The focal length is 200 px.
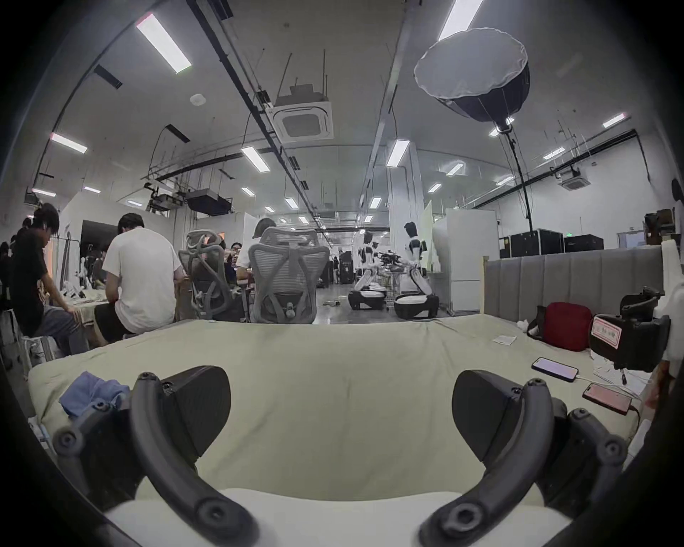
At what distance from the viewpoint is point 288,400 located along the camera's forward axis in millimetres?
403

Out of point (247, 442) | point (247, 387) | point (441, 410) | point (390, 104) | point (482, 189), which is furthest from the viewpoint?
point (482, 189)

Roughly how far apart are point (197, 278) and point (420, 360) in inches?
68.63

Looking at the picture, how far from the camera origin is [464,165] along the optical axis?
5.753 metres

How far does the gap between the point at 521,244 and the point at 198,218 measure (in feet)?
31.049

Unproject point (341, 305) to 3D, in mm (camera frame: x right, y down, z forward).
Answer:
(-28, 677, 4400)

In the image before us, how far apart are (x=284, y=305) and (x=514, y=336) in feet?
4.176

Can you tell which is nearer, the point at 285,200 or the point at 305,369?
the point at 305,369

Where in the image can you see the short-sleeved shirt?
(92,390)

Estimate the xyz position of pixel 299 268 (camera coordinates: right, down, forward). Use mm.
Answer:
(-260, -33, 1209)

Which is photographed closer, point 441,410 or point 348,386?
point 441,410

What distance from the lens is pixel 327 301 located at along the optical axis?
4678 mm

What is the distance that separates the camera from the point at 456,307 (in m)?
2.951

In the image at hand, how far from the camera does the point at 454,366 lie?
52.0 centimetres

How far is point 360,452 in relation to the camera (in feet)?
0.813

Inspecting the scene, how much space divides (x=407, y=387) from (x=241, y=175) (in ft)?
25.787

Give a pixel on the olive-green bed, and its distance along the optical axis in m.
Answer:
[333, 370], 0.567 m

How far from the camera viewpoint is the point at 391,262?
3379mm

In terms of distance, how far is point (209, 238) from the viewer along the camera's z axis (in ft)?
4.687
